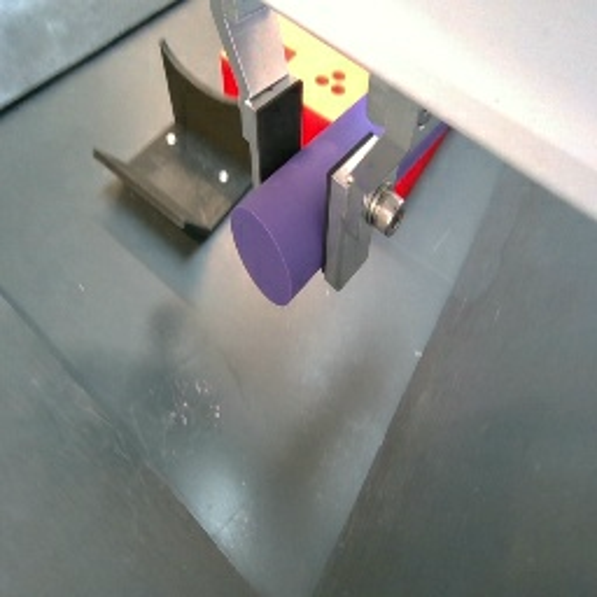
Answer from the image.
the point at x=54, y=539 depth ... 18 centimetres
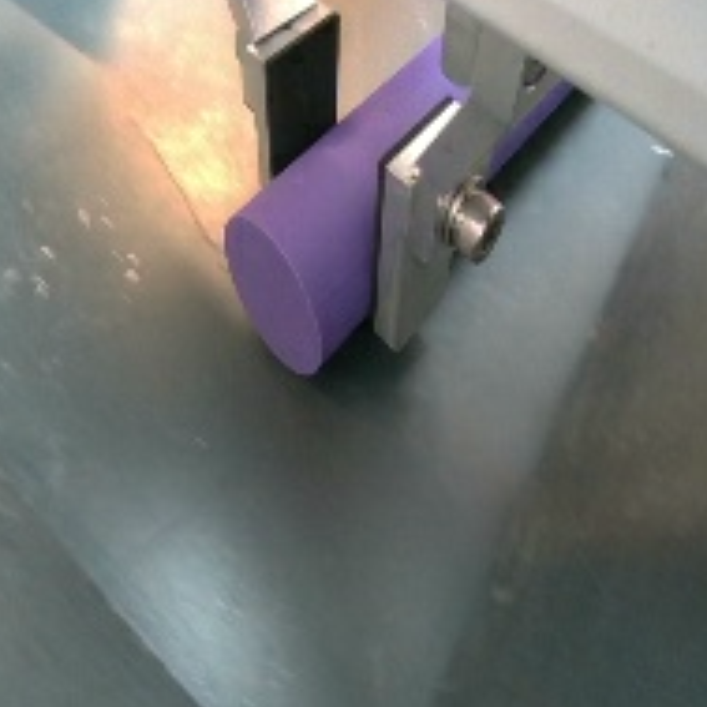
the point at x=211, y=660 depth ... 12 centimetres
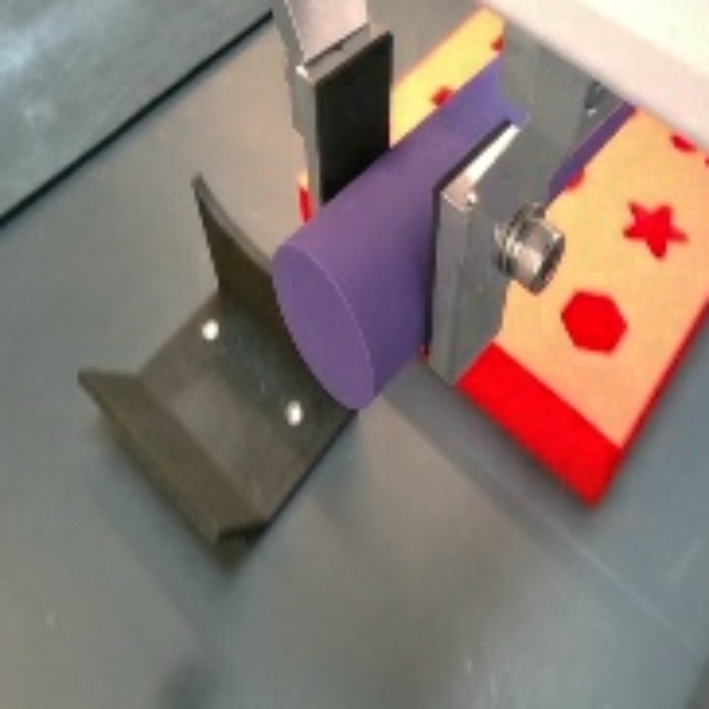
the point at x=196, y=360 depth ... 39 centimetres
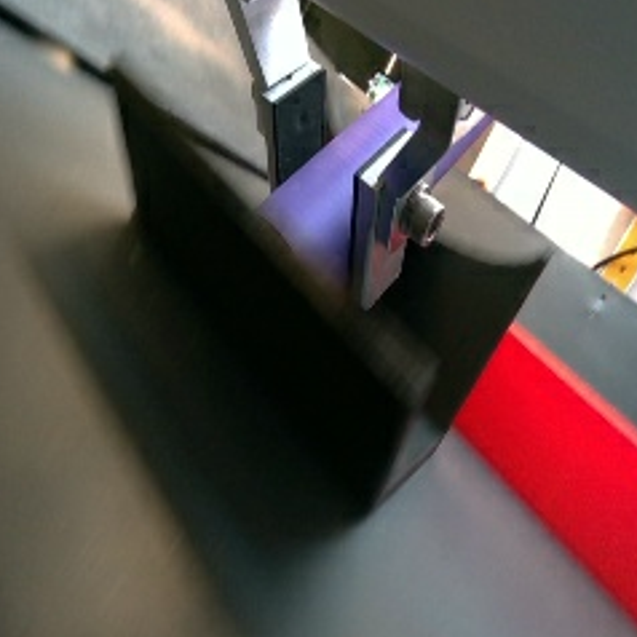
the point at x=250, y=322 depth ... 11 centimetres
